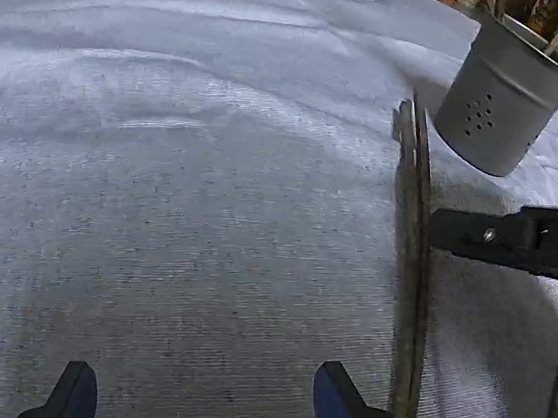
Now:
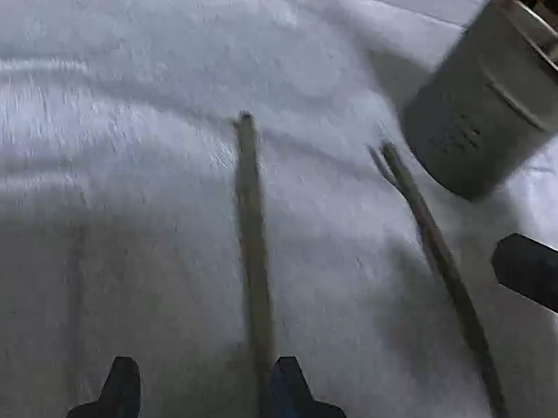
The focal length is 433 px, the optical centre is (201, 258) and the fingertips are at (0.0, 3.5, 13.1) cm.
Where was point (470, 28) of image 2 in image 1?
[476, 39]
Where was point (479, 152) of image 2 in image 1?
[494, 129]
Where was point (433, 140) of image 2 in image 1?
[458, 130]
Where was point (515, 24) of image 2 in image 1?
[509, 29]
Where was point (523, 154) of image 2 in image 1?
[529, 131]
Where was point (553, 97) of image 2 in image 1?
[543, 75]
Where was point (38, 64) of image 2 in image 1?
[159, 56]
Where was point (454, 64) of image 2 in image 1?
[466, 68]
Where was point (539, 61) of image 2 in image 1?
[530, 52]
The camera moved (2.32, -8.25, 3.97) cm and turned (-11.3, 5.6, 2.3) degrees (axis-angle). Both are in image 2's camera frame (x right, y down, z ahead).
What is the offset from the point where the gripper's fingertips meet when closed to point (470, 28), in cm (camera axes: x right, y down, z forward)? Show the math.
In image 1: (476, 39)
Lens distortion: too large to triangulate
Depth by eye: about 16.2 cm
Right of the camera: about 13.5 cm
Down from the camera: about -11.5 cm
Offset = (right, down, depth) - fingertips = (13.5, -11.5, 16.2) - (0.0, 3.5, 13.1) = (13.5, -15.0, 3.1) cm
Between the fingers? no
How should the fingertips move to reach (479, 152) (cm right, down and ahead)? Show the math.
In image 1: (494, 129)
Lens distortion: too large to triangulate
Depth by eye: about 18.4 cm
Right of the camera: about 14.3 cm
Down from the camera: about -5.5 cm
Offset = (right, down, depth) - fingertips = (14.3, -5.5, 18.4) - (0.0, 3.5, 13.1) = (14.3, -9.0, 5.3) cm
Between the fingers? no
